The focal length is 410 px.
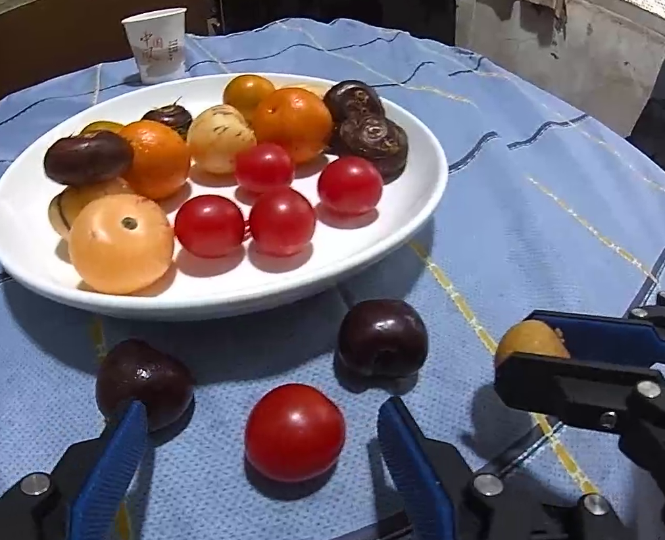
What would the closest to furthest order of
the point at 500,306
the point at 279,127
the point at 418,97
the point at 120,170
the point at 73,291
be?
the point at 73,291, the point at 120,170, the point at 500,306, the point at 279,127, the point at 418,97

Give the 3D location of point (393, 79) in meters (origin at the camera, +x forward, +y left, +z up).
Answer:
(0.420, -0.076, 0.214)

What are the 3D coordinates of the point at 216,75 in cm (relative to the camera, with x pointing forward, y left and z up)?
(29.9, 8.9, 16.3)

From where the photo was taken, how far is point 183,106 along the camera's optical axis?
10.34 inches

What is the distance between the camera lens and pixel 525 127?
34.6cm

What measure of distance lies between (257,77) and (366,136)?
0.364 feet

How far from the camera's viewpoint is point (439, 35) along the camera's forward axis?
147.4cm

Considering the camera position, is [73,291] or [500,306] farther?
[500,306]

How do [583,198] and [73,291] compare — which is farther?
[583,198]

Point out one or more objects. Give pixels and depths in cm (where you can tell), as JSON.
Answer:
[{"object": "paper cup", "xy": [156, 45], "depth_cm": 36.4}, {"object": "dark plum", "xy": [145, 384], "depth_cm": 11.4}, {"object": "red tomato", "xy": [295, 432], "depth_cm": 10.6}, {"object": "worktop", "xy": [564, 211], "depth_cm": 25.3}, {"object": "white oval plate", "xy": [413, 204]}]

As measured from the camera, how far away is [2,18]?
2.329 feet

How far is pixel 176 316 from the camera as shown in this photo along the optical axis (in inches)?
4.86

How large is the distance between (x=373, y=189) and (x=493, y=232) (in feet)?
0.27

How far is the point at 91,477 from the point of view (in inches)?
2.59

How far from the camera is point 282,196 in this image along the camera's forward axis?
167mm

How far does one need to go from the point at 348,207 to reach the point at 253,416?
0.11 metres

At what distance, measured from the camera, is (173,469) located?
115mm

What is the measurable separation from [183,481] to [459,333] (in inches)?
4.91
